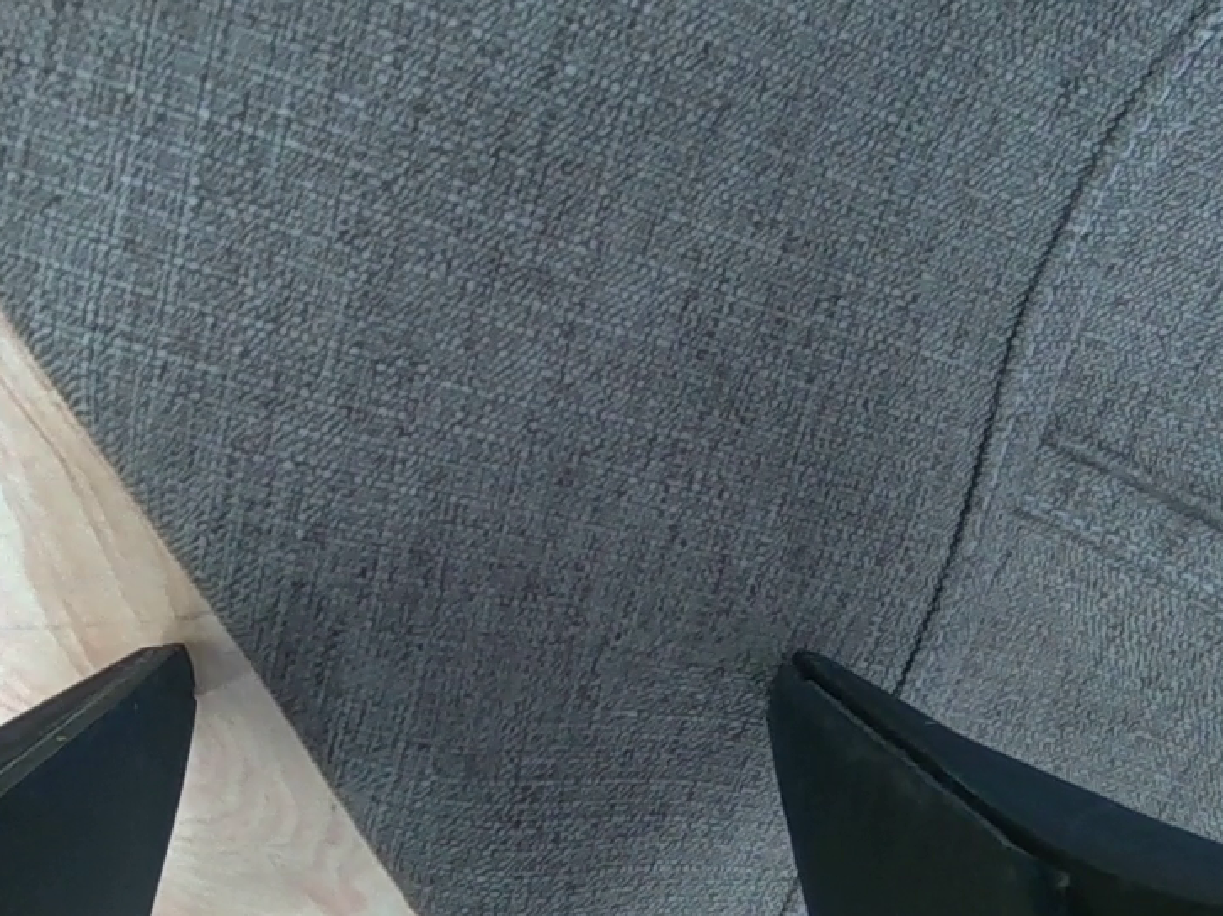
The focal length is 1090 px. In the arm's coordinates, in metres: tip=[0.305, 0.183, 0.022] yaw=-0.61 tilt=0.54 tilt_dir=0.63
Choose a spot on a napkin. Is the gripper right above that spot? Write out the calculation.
Napkin: at (555, 376)
Spot straight below the gripper: (475, 673)
Offset right in the image ~ 0.010 m
Offset up in the image ~ 0.042 m
Image right, in the arm's axes = (cos(yaw), sin(yaw)) = (cos(-0.61), sin(-0.61)) = (0.820, -0.573)
Image up, in the arm's axes = (-sin(yaw), cos(yaw)) = (0.573, 0.820)
Move = offset right * image right + offset up * image up = 0.010 * (0.820, -0.573) + 0.042 * (0.573, 0.820) = (0.032, 0.029) m
Target = tip + move = (0.305, 0.183) + (0.032, 0.029) = (0.337, 0.212) m
Distance to move = sqrt(0.032**2 + 0.029**2) = 0.043 m
Lined up (within 0.02 m)? 0.043 >= 0.02, so no
